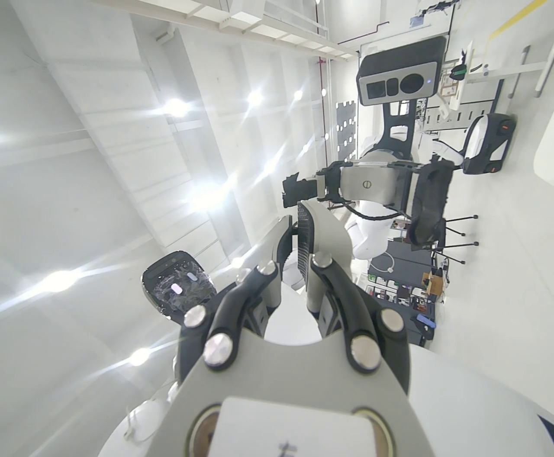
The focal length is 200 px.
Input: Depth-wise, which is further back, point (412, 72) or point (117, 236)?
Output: Point (117, 236)
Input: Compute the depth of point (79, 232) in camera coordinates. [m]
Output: 2.51 metres
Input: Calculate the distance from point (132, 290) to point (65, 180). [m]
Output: 1.87 metres
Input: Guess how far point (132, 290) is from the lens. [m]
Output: 3.19 metres
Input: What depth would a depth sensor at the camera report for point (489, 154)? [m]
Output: 1.75 metres
